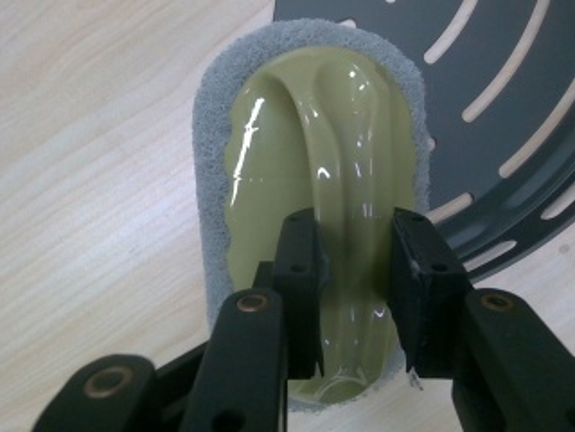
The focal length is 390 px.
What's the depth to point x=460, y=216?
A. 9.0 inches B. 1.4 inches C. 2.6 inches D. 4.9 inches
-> A.
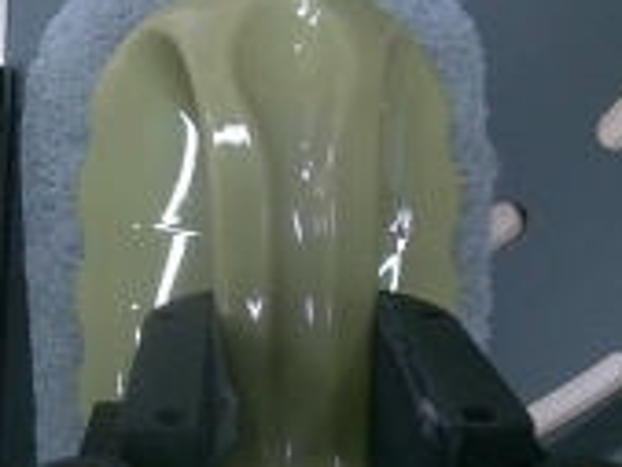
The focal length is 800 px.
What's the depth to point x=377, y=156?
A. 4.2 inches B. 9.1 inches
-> A.
